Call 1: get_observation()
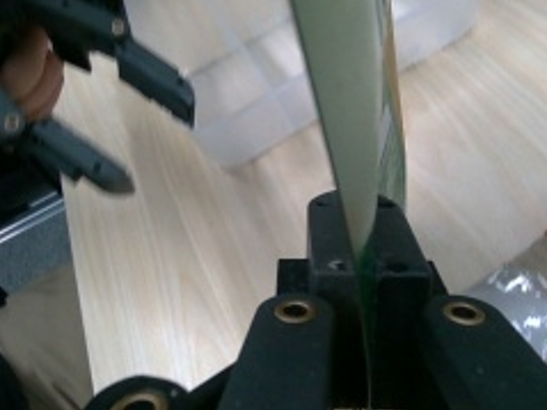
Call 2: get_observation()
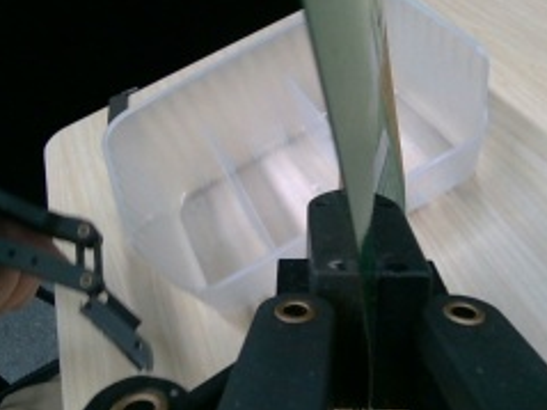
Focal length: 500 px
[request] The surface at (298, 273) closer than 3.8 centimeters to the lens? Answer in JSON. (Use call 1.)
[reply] {"result": false}
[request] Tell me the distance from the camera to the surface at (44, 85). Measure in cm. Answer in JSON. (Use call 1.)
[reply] {"result_cm": 26.2}
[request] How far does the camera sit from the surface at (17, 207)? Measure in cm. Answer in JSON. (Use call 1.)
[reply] {"result_cm": 135.2}
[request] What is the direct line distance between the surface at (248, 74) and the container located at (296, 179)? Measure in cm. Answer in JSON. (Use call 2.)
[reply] {"result_cm": 8.9}
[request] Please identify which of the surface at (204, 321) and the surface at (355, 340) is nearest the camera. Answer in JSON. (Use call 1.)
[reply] {"result": "surface at (355, 340)"}
